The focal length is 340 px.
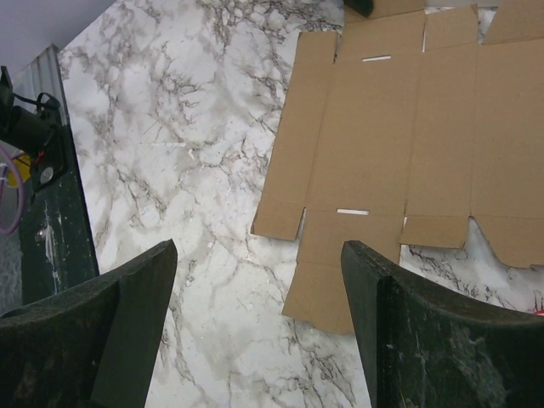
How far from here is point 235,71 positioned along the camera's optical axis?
1.455 ft

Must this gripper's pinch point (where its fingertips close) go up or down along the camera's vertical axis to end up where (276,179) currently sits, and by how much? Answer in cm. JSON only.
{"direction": "up", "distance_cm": 4.5}

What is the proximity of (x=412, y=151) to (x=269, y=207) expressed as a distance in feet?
0.483

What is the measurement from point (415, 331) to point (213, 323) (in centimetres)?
27.7

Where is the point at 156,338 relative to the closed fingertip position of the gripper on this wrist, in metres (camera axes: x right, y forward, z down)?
(-0.036, -0.026, 0.031)

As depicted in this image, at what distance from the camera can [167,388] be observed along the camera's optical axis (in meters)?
0.319

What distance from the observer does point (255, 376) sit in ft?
0.950

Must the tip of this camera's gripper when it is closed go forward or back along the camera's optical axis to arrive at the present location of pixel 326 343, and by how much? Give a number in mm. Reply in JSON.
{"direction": "forward", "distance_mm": 126}

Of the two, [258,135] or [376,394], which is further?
[258,135]

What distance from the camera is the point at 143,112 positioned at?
0.496m

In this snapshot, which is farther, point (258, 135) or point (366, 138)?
point (258, 135)

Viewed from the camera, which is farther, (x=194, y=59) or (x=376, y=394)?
(x=194, y=59)

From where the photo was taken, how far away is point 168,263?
0.137 m

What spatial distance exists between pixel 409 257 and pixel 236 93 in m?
0.290

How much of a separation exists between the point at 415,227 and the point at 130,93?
47.1 centimetres

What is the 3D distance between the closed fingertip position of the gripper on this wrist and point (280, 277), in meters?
0.172

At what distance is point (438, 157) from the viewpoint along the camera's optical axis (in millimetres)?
293

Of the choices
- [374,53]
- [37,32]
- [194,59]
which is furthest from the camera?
[37,32]

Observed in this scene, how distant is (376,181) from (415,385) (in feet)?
0.810

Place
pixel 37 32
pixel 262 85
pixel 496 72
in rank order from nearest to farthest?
pixel 496 72, pixel 262 85, pixel 37 32

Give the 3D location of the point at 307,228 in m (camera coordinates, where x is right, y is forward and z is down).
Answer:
(0.032, 0.320, 0.022)

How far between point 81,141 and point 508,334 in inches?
24.16

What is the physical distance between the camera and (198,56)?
1.608 ft

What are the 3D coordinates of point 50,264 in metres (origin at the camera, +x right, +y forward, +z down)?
(-0.307, 0.455, 0.081)

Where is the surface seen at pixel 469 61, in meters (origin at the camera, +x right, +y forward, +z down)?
(0.185, 0.313, -0.136)

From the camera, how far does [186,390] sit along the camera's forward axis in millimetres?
311

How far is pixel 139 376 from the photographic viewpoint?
107mm
